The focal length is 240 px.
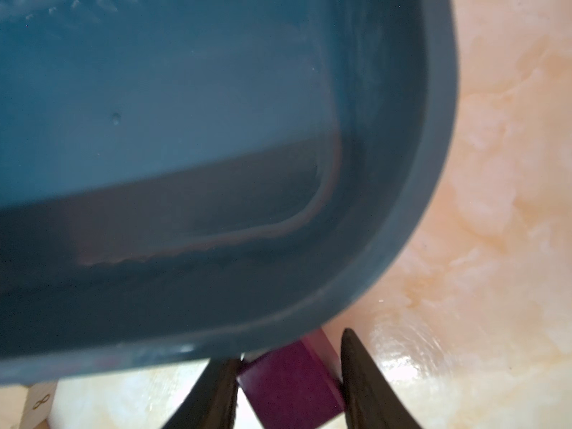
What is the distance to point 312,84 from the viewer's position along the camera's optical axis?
0.11 m

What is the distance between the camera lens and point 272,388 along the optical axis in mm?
85

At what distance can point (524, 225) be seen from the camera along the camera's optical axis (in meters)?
0.10

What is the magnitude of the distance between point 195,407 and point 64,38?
172 millimetres

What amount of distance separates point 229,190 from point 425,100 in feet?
0.29

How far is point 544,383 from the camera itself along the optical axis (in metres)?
0.10

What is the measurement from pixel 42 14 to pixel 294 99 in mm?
142

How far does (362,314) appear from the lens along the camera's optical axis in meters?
0.11

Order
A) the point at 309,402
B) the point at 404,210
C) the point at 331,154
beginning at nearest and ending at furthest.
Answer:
1. the point at 404,210
2. the point at 309,402
3. the point at 331,154

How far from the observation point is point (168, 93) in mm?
117

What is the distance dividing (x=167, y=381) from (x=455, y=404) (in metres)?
0.13

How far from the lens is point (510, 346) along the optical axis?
10.2cm

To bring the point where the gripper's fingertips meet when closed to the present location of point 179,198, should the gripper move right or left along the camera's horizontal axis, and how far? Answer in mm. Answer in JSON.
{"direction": "left", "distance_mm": 54}

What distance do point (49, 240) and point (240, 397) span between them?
12.3 cm

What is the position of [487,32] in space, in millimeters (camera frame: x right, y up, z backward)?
(89, 75, -102)

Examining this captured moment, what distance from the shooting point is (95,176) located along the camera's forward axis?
12.3 cm

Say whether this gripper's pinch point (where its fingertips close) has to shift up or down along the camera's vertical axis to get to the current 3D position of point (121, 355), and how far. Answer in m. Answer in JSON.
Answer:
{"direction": "up", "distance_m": 0.020}

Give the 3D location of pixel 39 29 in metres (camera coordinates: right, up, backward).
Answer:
(-0.130, 0.091, -0.125)

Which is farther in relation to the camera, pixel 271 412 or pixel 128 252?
pixel 128 252

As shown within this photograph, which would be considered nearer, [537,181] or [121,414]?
[537,181]

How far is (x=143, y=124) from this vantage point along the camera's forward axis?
0.12 meters

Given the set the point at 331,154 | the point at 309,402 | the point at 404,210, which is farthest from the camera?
the point at 331,154

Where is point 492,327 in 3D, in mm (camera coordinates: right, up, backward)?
(88, -45, -103)

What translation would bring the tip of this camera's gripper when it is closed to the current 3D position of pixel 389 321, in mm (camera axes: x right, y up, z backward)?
(45, 3, -12)

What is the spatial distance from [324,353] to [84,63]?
173 millimetres

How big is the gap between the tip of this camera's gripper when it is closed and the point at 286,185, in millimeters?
62

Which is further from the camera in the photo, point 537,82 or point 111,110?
point 111,110
